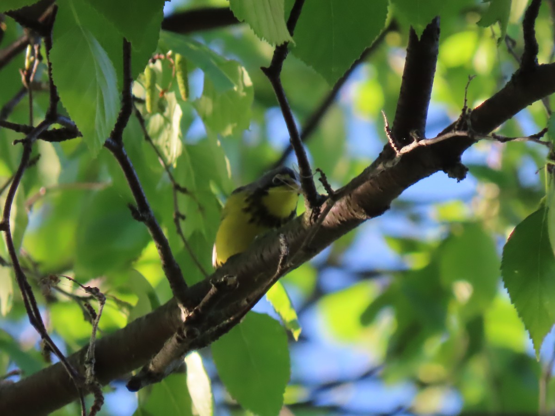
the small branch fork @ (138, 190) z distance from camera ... 68 centimetres
